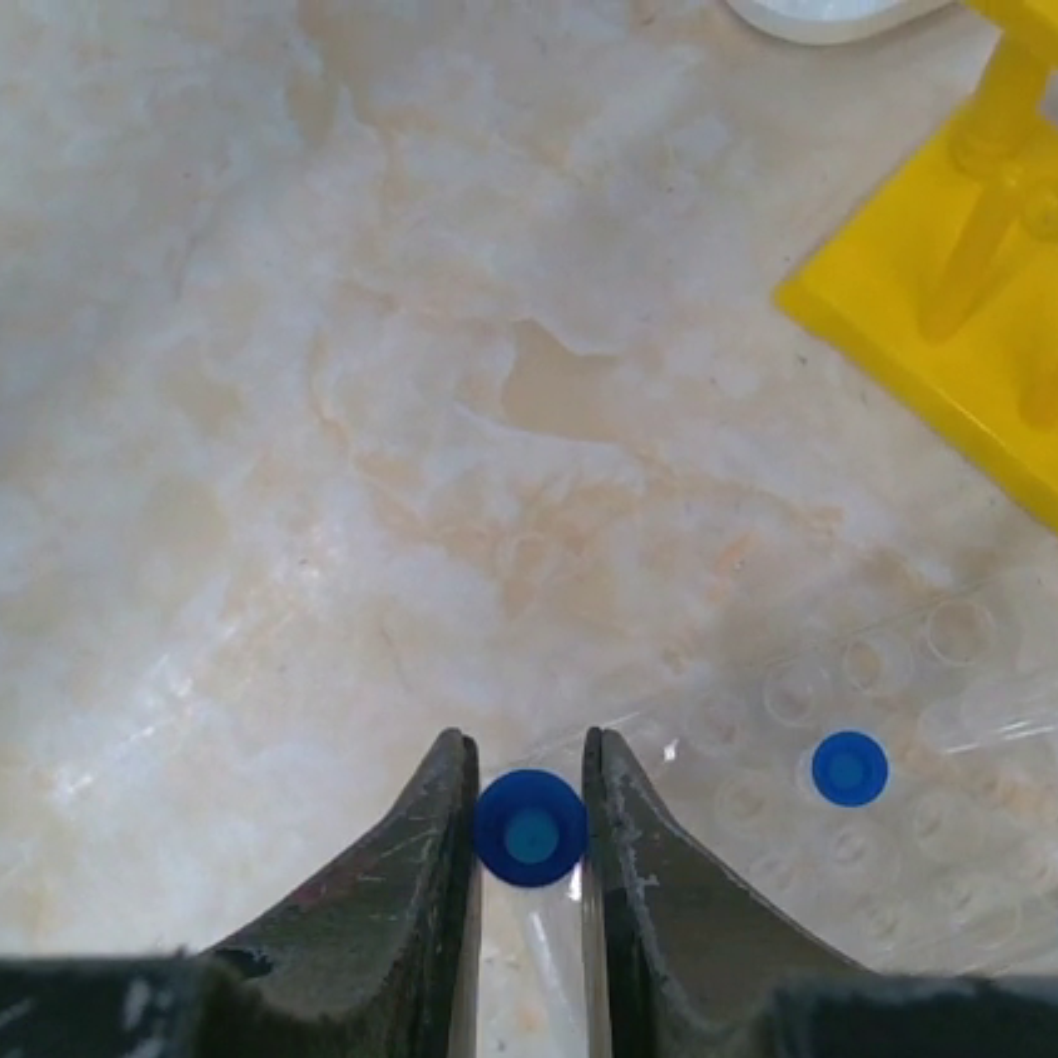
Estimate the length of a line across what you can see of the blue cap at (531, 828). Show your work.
Real span ≈ 1.3 cm
Edge pixels: (531, 770), (531, 886)
Span in the image = 886 − 770 = 116 px
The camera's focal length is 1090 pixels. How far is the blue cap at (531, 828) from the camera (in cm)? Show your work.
Distance = focal length × real span ÷ span in the image = 1090 × 1.3 ÷ 116 = 12.2 cm
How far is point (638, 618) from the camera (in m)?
0.278
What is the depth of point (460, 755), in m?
0.131
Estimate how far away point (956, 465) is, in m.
0.275
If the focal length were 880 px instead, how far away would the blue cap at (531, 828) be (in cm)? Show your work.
Distance = focal length × real span ÷ span in the image = 880 × 1.3 ÷ 116 = 9.9 cm
